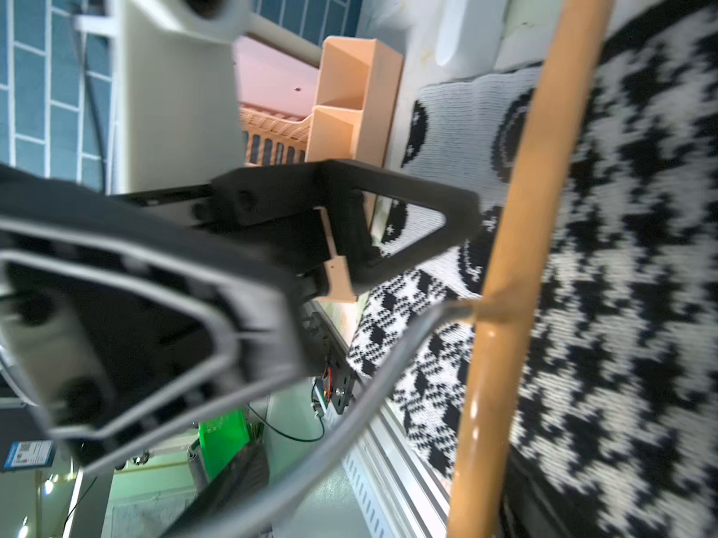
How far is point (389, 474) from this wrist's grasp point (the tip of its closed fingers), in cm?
28.7

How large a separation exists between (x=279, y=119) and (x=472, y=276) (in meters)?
0.457

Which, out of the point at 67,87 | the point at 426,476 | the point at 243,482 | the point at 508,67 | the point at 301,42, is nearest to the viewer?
the point at 243,482

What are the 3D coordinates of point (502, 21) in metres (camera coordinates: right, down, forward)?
(0.123, -0.197, 0.261)

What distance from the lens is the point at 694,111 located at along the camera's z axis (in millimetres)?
103

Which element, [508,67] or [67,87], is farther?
[67,87]

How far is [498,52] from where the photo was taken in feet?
0.877

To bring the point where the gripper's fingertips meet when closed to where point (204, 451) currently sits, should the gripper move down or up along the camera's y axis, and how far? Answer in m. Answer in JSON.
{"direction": "down", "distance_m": 0.322}

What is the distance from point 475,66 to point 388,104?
16.1cm

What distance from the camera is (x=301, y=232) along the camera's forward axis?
0.472 feet

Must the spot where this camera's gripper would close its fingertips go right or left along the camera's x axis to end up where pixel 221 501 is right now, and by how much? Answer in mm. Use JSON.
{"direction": "left", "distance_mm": 41}

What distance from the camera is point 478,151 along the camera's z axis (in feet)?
0.797

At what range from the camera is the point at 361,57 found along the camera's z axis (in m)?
0.427

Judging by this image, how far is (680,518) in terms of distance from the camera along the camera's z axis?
0.092 metres

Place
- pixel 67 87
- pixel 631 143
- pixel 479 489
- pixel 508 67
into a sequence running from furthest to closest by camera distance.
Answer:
pixel 67 87
pixel 508 67
pixel 631 143
pixel 479 489

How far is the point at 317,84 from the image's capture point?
42.1 centimetres

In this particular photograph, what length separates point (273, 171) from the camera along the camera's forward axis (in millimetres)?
129

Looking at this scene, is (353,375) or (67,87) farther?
(67,87)

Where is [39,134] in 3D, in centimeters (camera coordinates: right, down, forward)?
(-52.0, -20.4, 51.4)

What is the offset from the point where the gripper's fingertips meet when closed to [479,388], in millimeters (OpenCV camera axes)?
(28, -25, -18)

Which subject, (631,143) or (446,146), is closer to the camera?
(631,143)

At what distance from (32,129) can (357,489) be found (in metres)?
0.718

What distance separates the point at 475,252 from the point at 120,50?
21.5 centimetres

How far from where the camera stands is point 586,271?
0.131 meters

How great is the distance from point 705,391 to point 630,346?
0.076 ft

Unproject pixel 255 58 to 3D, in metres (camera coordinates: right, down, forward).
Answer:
(-0.134, -0.256, 0.407)

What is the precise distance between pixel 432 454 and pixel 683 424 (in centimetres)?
17.9
